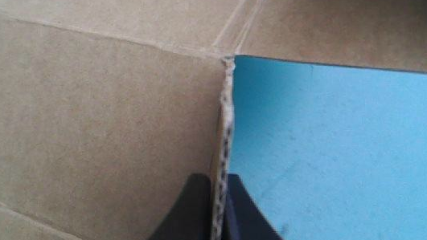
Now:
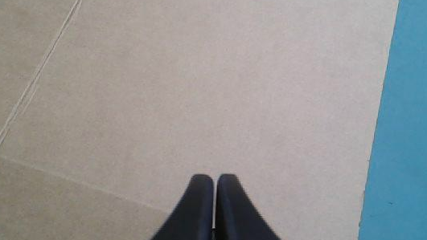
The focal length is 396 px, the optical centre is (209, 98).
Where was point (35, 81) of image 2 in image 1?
out of view
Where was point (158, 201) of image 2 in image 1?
out of view
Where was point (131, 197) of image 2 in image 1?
out of view
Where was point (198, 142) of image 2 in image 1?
out of view
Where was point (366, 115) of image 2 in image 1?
out of view
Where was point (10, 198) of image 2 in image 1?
out of view
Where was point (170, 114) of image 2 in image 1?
out of view
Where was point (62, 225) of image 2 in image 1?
out of view
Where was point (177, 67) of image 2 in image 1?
out of view
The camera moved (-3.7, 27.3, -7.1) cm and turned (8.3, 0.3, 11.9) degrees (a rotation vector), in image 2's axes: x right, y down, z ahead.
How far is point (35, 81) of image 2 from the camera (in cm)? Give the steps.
Match in image 1: out of view, so can't triangulate
Estimated depth: about 33.3 cm
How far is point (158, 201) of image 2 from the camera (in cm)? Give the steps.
Match in image 1: out of view, so can't triangulate
Estimated depth: about 29.8 cm
